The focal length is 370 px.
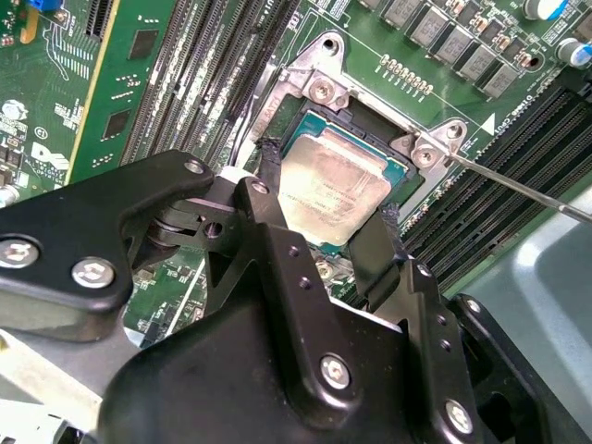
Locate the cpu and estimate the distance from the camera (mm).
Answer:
(344,170), 142 mm

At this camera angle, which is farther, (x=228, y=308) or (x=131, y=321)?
(x=131, y=321)

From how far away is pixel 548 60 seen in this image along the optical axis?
12.1 cm

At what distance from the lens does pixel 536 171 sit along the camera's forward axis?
5.68 inches

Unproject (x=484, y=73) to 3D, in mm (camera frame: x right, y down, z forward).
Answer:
(64, -49, 122)

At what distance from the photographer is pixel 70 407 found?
0.185 ft

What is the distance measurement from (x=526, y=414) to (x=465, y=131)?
95 mm

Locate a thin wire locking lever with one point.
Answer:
(518, 185)

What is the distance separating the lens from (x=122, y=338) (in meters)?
0.064

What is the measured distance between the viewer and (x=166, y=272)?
18.9cm

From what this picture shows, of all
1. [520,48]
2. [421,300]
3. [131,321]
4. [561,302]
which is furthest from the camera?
[131,321]

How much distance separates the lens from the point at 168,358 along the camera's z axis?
5.7 centimetres

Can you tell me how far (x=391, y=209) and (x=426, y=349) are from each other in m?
0.077

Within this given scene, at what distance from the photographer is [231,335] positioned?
0.066 meters

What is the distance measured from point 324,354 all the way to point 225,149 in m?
0.101

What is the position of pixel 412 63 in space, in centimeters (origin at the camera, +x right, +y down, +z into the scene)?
(4.0, -5.3, 12.4)

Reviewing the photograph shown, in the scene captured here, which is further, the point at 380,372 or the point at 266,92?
the point at 266,92

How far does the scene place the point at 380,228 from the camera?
0.138 meters

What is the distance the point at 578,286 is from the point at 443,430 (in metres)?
0.112
